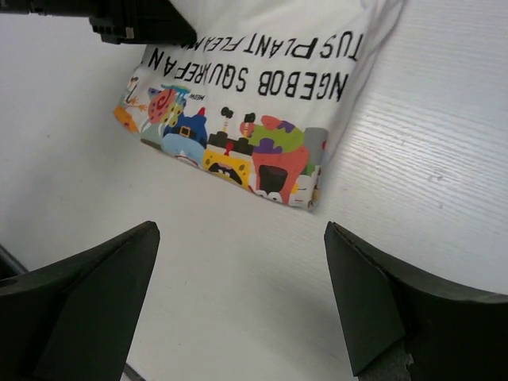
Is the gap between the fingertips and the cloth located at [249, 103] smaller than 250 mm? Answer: yes
